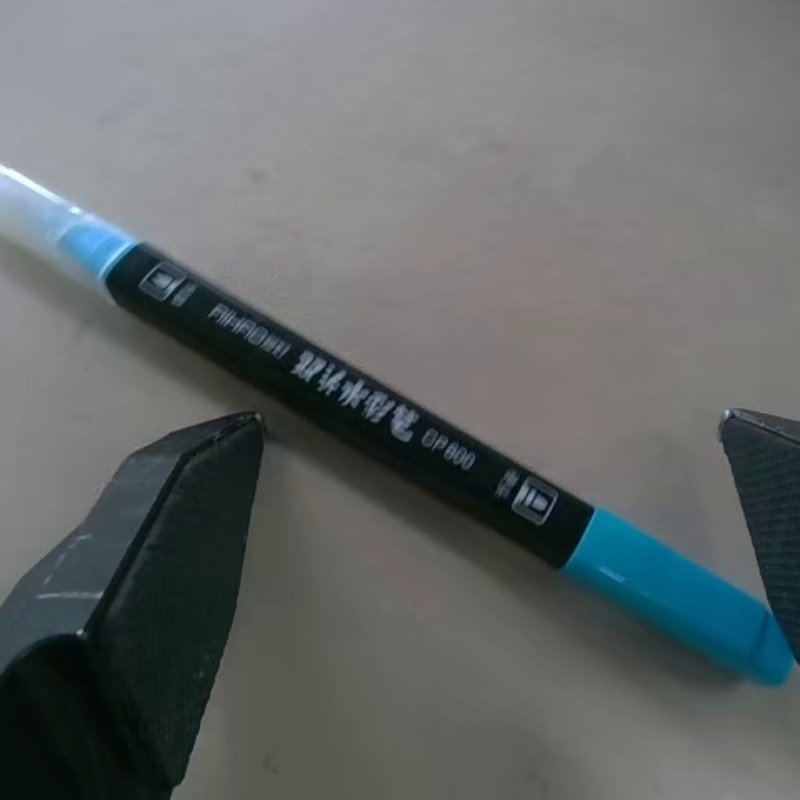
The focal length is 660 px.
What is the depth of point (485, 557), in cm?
9.9
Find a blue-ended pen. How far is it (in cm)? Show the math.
Pixel: (582, 540)
Edge pixels: (360, 449), (394, 390)
Size in pixels = sqrt((394 - 360)**2 + (449 - 390)**2) = 68 px
True size ~ 1.0 cm
Distance = focal length * true size / size in pixels = 660 * 1.0 / 68 = 9.7 cm
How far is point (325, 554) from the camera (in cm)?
9.8
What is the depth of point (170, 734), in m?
0.065
